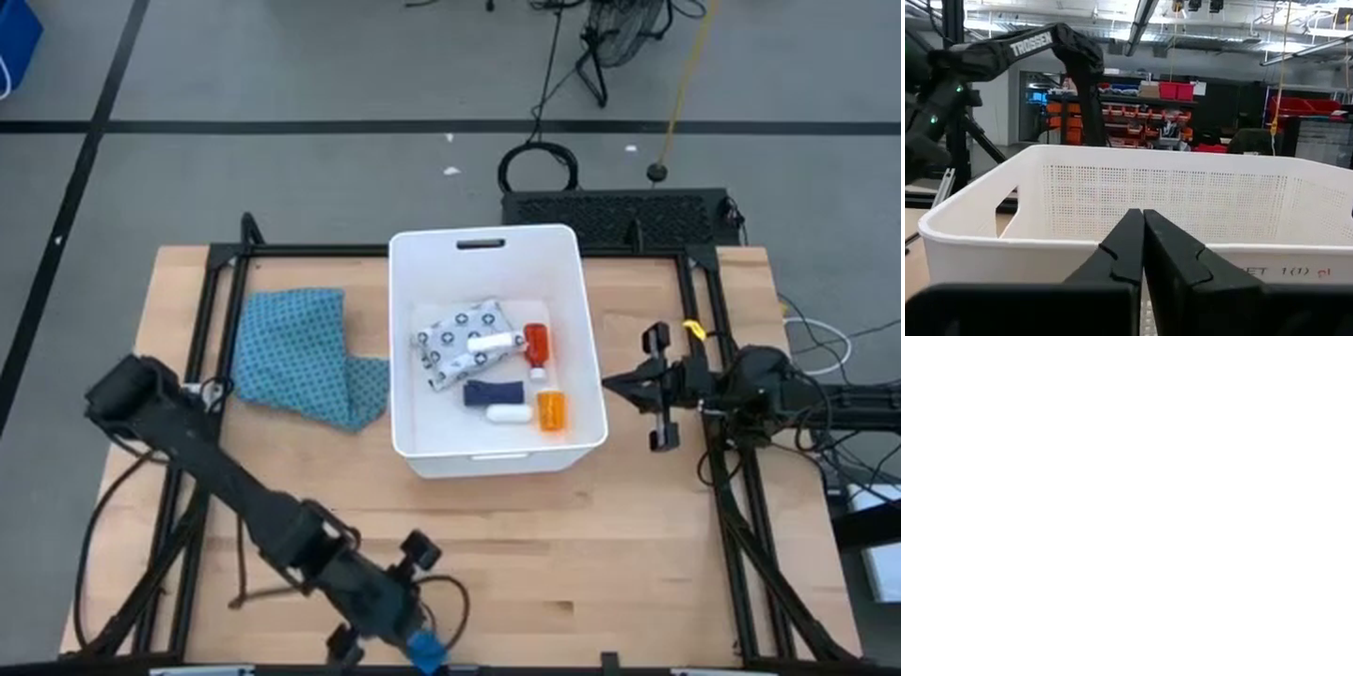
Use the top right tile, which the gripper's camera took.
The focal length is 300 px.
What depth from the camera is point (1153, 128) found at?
2.259 m

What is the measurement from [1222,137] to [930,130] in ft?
11.891

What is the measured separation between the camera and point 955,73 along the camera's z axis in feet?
1.323

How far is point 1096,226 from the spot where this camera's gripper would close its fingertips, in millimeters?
297

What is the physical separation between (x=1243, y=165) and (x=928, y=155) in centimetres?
40.1

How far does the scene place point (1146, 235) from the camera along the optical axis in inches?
3.44

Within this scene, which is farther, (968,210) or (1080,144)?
(1080,144)

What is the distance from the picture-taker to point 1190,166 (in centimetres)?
40.7

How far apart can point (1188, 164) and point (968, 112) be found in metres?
0.554

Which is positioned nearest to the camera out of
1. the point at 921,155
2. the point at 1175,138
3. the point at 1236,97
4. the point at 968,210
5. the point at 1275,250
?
the point at 1275,250

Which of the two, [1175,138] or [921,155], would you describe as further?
[1175,138]

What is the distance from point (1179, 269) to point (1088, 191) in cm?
33.5

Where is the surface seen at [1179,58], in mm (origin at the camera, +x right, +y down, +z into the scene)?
(782, -1703, 4740)

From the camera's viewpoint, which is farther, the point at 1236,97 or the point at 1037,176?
the point at 1236,97

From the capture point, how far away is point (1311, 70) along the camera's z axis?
4.689 meters

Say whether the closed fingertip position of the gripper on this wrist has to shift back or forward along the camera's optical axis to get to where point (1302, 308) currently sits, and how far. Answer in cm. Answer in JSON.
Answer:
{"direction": "back", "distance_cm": 7.4}

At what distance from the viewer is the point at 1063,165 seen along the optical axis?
383mm

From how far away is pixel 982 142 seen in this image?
70.6 centimetres

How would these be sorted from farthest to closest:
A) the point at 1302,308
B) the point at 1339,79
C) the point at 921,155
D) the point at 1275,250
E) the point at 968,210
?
the point at 1339,79
the point at 921,155
the point at 968,210
the point at 1275,250
the point at 1302,308

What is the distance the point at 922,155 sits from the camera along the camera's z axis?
0.346 m

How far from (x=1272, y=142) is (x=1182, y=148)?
2.566 feet

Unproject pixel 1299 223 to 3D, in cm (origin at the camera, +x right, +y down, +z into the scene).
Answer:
(21.8, 7.1, 39.9)

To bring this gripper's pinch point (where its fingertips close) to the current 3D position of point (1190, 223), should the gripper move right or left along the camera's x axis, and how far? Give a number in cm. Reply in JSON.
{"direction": "right", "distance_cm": 7.8}

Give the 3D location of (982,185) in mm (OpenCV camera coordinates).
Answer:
(-92, 11, 183)

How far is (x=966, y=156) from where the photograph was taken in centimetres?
71.2

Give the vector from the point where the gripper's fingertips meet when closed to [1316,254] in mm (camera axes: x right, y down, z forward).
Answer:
(71, 16, 14)

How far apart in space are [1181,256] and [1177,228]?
18mm
